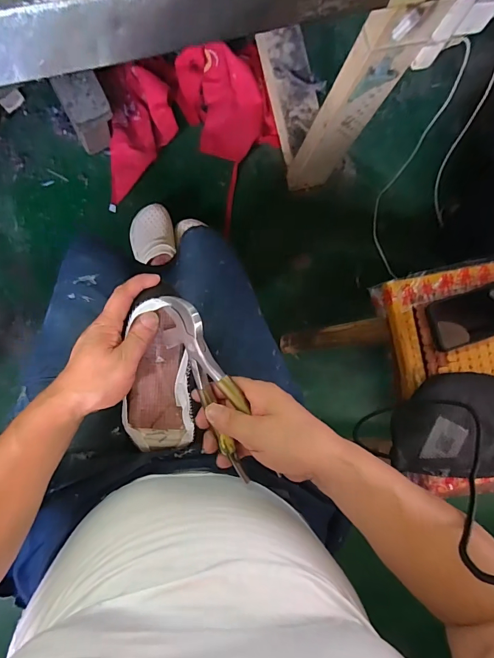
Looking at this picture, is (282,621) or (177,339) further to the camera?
(177,339)

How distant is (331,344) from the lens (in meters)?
0.862

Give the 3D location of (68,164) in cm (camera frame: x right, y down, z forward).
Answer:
(-45.7, -38.6, 98.2)

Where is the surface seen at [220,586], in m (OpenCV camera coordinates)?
(-0.021, 0.198, 0.252)

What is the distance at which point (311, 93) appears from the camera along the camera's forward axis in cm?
105.9

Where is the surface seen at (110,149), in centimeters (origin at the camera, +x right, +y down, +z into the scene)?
(-34.9, -41.6, 99.1)

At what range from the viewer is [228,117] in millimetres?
1059

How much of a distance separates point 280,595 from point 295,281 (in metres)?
0.879

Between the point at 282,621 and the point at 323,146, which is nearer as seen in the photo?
the point at 282,621

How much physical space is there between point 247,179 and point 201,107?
0.209 metres

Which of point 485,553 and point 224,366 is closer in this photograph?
point 485,553

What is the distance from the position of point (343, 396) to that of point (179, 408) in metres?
0.723

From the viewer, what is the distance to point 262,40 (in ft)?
3.436

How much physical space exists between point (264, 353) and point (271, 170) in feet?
2.339

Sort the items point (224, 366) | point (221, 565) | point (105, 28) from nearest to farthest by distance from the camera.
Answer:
point (221, 565) < point (105, 28) < point (224, 366)

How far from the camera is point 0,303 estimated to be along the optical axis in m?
0.885

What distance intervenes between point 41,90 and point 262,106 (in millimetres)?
536

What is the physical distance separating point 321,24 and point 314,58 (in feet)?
0.214

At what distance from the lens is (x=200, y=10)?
0.401m

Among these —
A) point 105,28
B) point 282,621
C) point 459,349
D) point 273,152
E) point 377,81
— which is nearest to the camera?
point 282,621

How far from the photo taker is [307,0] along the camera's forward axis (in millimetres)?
441

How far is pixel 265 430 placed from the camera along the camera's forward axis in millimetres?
305

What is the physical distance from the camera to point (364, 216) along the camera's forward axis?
1104 mm
